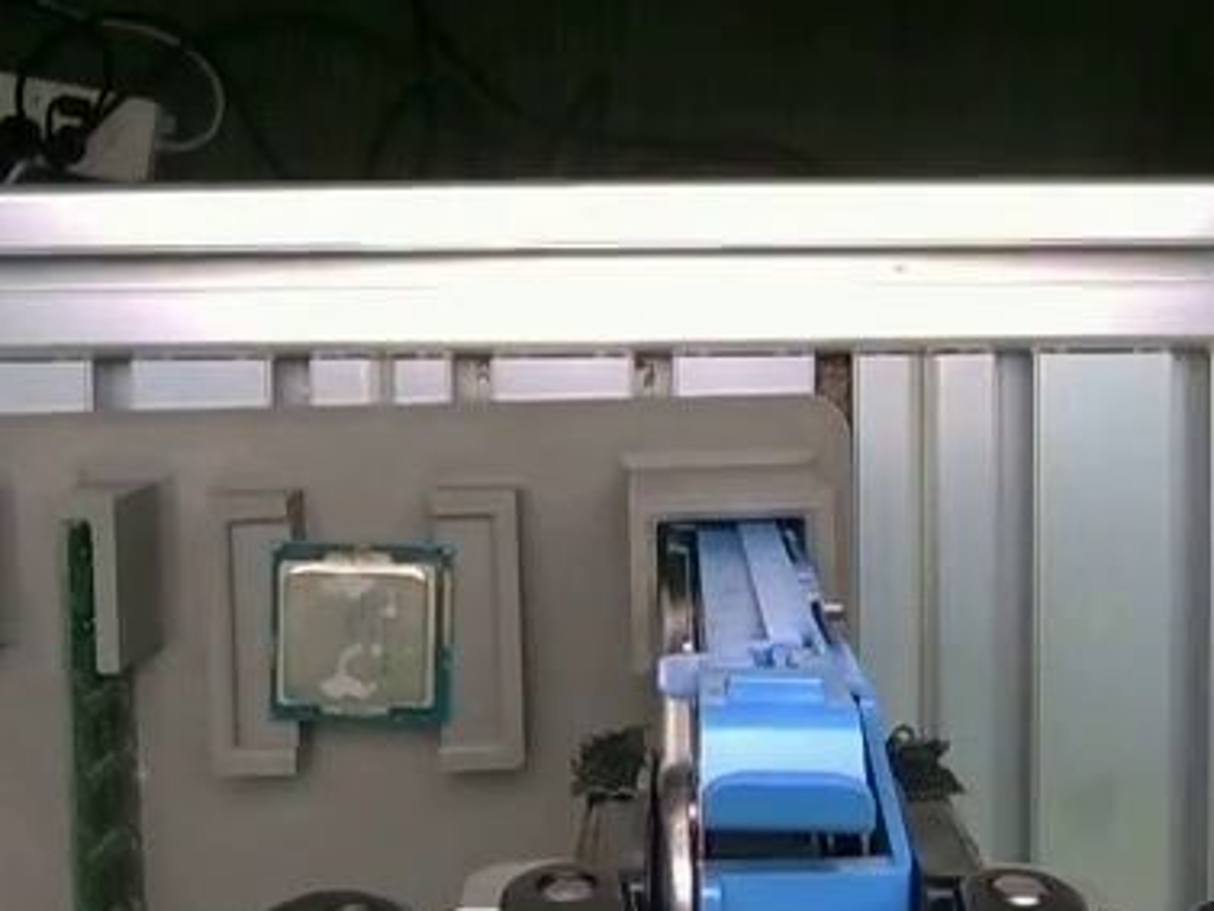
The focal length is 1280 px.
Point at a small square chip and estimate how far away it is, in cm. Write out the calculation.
Location: (355, 629)
Endpoints: (272, 634), (449, 634)
Span in pixels = 449 - 272 = 177 px
Physical span ≈ 3.6 cm
Depth = focal length * physical span / span in pixels = 1280 * 3.6 / 177 = 26.0 cm
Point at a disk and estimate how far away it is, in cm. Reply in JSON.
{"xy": [784, 799], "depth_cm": 12.4}
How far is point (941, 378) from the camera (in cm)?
28.0
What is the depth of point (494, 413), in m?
0.272
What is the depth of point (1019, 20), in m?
1.100
